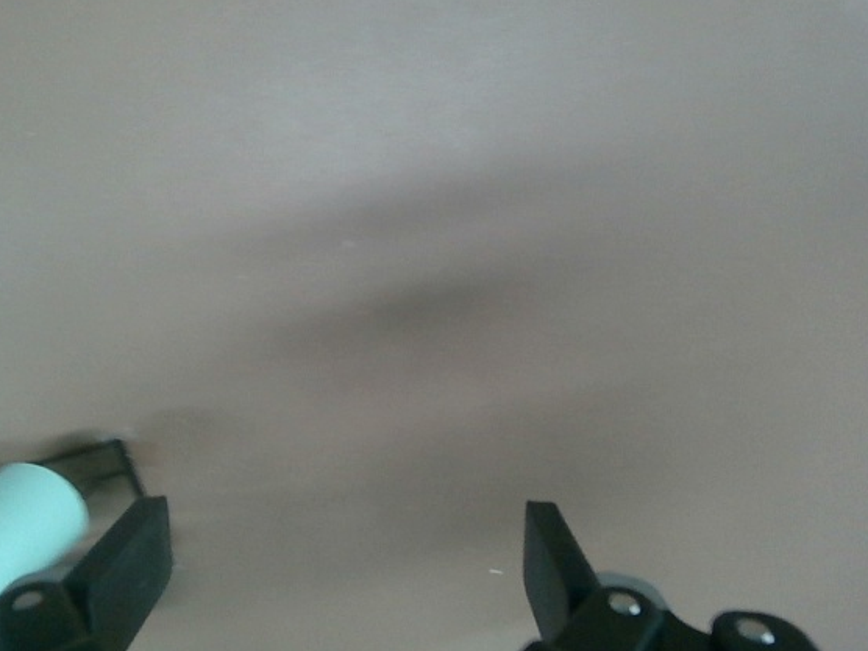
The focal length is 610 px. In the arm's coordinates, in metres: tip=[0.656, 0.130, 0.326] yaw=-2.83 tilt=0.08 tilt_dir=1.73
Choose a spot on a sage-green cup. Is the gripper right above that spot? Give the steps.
Sage-green cup: at (0, 540)
Going straight down, the gripper lands at: (380, 287)
Offset right in the picture ~ -0.242 m
Offset up in the picture ~ -0.137 m
Picture right, in the arm's axes = (cos(yaw), sin(yaw)) = (cos(-2.83), sin(-2.83)) = (-0.952, -0.307)
Picture up, in the arm's axes = (-sin(yaw), cos(yaw)) = (0.307, -0.952)
Move = offset right * picture right + offset up * picture up = -0.242 * (-0.952, -0.307) + (-0.137) * (0.307, -0.952) = (0.188, 0.205) m
Target = tip + move = (0.656, 0.130) + (0.188, 0.205) = (0.844, 0.335) m
Length of the move = sqrt(0.188**2 + 0.205**2) = 0.278 m
Lined up (within 0.02 m)? 0.278 >= 0.02, so no
